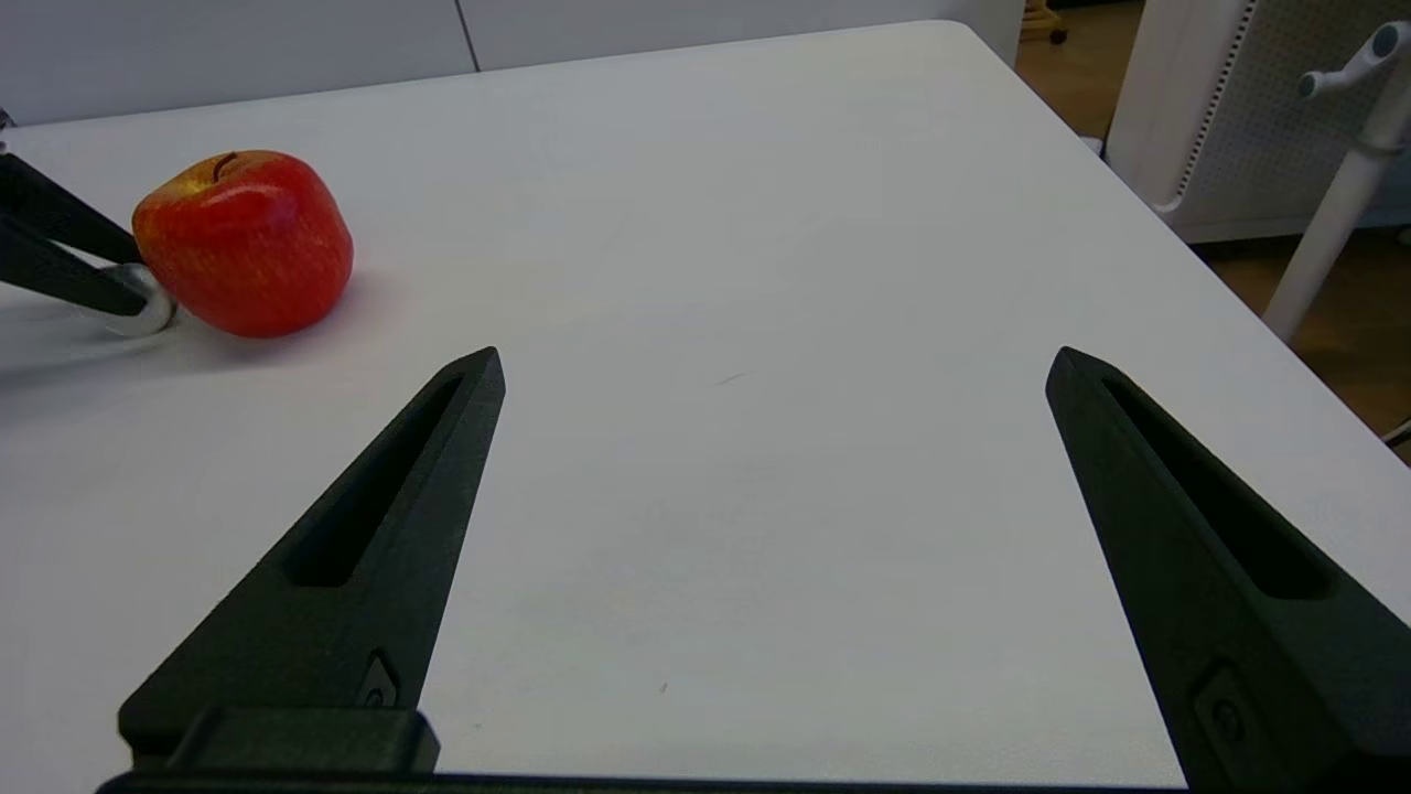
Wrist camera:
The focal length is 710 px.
[request] Not the length, the width: how wide is the apple at (237, 227), in m? Roughly is fine.
[reply] Roughly 0.09 m
[request] Compute the depth of the apple at (237, 227) in camera coordinates. In m, please. Roughly is fine.
[reply] Roughly 0.32 m
